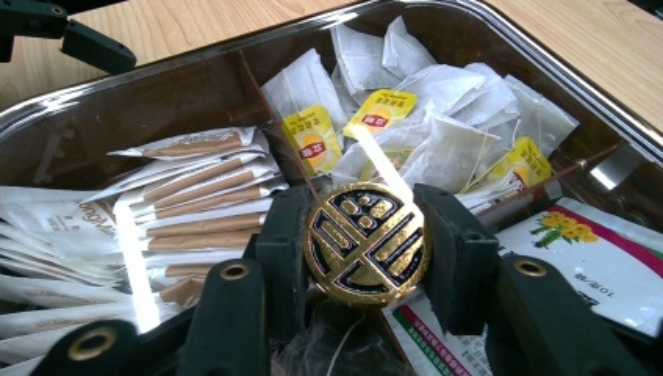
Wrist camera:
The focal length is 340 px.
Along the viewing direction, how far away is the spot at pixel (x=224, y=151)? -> 6.1 inches
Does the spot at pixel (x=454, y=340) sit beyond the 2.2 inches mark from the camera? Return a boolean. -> true
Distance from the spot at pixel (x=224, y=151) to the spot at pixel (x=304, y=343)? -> 3.7 inches
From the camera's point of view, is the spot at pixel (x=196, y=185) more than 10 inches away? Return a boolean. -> false
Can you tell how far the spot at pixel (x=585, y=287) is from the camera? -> 4.4 inches
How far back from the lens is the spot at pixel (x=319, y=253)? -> 3.1 inches
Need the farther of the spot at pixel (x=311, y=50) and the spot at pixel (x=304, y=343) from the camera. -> the spot at pixel (x=311, y=50)
